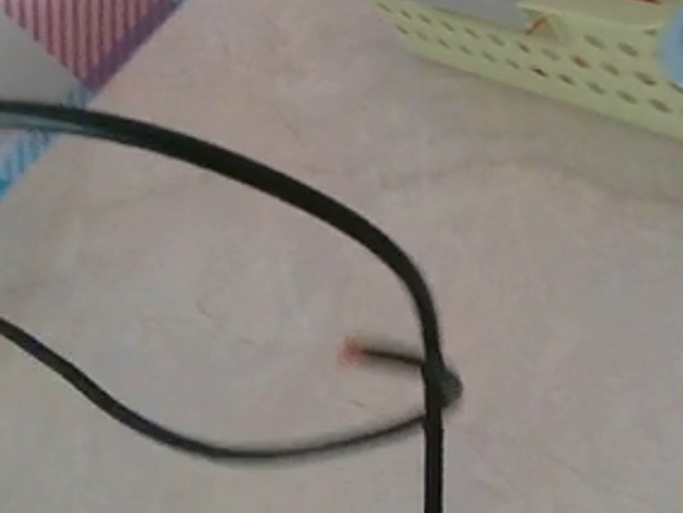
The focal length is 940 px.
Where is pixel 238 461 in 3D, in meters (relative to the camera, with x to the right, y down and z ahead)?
(-0.040, 0.081, 0.378)

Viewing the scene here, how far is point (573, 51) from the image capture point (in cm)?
32.9

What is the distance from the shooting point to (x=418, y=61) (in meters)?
0.451

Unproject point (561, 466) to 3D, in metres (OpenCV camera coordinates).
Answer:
(0.071, 0.067, 0.298)

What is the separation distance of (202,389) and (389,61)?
0.183 m

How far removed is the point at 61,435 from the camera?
0.448 m

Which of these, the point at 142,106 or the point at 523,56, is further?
the point at 142,106

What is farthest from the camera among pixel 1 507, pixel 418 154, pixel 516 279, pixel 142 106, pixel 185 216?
pixel 142 106

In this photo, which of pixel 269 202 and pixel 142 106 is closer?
pixel 269 202

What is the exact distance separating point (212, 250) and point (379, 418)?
0.149 m

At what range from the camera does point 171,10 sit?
0.689 meters

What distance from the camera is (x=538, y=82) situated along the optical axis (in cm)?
37.9

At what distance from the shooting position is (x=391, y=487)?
0.330 metres

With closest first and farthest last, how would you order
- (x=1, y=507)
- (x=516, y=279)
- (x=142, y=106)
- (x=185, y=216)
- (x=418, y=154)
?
(x=516, y=279), (x=418, y=154), (x=1, y=507), (x=185, y=216), (x=142, y=106)

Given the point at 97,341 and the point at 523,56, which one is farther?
the point at 97,341

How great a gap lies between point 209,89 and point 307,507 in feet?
0.916

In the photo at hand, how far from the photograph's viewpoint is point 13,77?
2.133ft

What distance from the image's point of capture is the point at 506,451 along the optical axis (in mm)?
312

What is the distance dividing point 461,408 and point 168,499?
0.434 feet

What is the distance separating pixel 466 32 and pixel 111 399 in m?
0.227

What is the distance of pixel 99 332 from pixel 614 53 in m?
0.287

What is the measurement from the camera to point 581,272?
0.334 m

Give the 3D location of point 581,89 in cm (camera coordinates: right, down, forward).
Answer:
(9.3, -6.4, 35.6)
